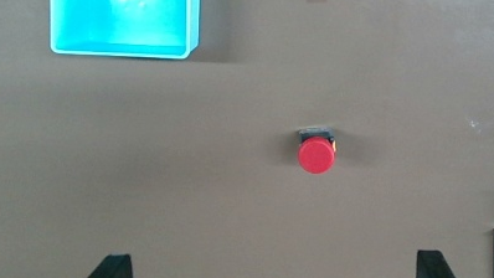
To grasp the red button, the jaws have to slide right.
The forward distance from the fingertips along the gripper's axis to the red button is 13 inches.
